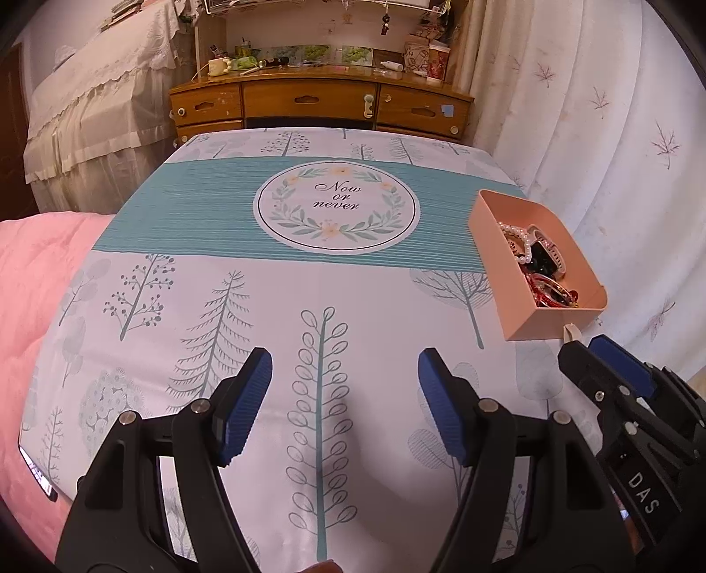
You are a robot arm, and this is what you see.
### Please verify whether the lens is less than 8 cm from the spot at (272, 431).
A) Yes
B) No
B

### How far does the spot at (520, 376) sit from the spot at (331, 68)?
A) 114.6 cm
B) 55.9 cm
A

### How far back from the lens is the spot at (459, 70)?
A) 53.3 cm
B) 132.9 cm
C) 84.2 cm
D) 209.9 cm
C

